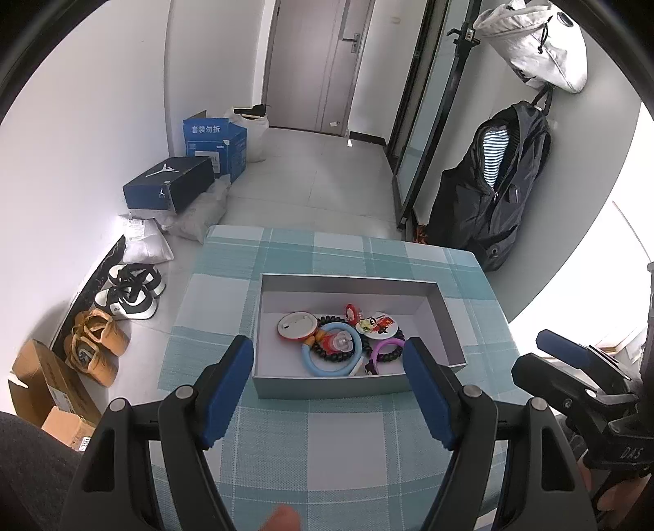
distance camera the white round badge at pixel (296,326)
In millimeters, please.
247 mm

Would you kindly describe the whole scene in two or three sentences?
A table with a blue and white checked cloth stands in a pale room, with an open box of small colourful items on top. Shoes, cardboard boxes and plastic packages line the wall on the left, and a dark backpack and a white bag hang on the right. A closed door is at the back, and black gripper jaws with blue pads are in the foreground.

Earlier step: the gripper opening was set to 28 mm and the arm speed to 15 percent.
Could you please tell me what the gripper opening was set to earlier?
The gripper opening was set to 28 mm.

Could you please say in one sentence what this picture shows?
A gripper reaches towards a table with an open box of small round items and rings on it, in a room with shoes, boxes and bags around.

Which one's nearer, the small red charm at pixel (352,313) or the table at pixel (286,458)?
the table

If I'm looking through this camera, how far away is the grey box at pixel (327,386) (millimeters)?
181 mm

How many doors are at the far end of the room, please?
One door

